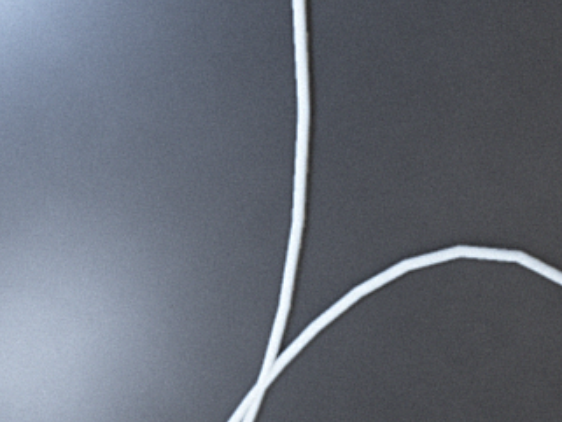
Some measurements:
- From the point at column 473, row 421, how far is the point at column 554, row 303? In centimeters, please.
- approx. 8.9 centimeters
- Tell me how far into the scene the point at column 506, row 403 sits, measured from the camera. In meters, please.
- approx. 0.458 meters
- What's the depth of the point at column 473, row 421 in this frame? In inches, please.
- approx. 18.2 inches
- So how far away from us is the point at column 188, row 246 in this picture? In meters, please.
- approx. 0.435 meters
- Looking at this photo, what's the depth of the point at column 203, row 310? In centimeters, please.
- approx. 44.5 centimeters
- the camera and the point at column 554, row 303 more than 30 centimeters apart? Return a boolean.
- true
